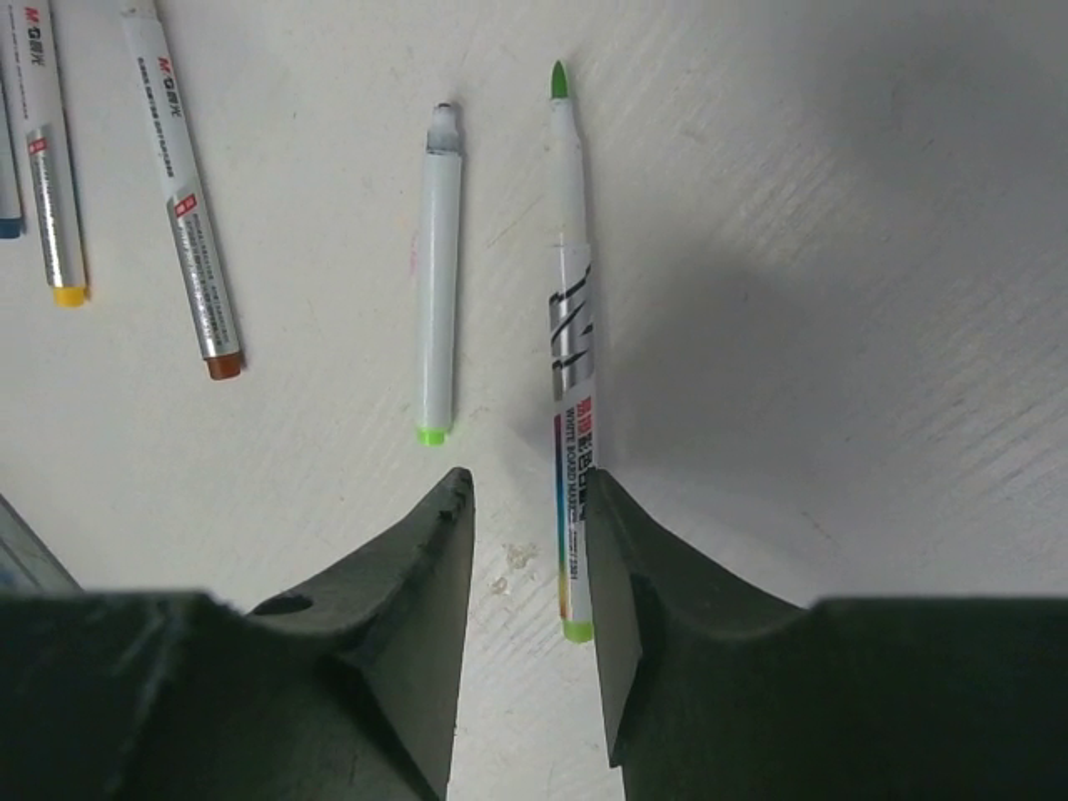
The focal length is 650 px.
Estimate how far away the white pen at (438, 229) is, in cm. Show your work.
Actual span ≈ 8.2 cm
Endpoints: (430, 444), (443, 104)
Apparent span = √((443 − 430)² + (444 − 104)²) = 340 px
Distance from the camera = focal length × actual span / apparent span = 650 × 8.2 / 340 = 15.7 cm
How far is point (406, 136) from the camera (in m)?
0.155
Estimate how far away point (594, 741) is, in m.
0.186
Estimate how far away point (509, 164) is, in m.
0.146
